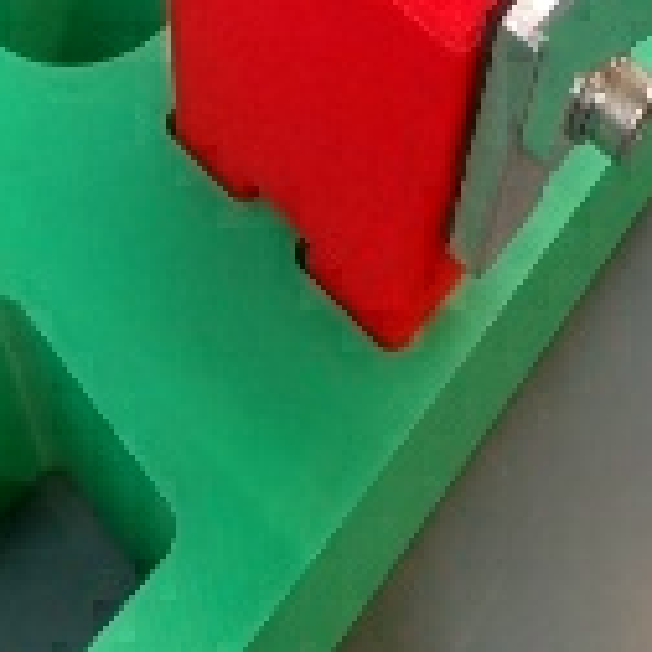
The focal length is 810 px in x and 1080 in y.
Compute the depth of the spot at (282, 442) in camera coordinates. I need it in m. Roughly is fine. Digits only.
0.14
Please tell me the depth of the spot at (18, 199) as seen from the camera. I need it in m. Roughly is fine. Digits only.
0.15
Would you say the spot at (178, 178) is behind the spot at (369, 235), depth-wise, from the camera's view? Return a boolean.
true
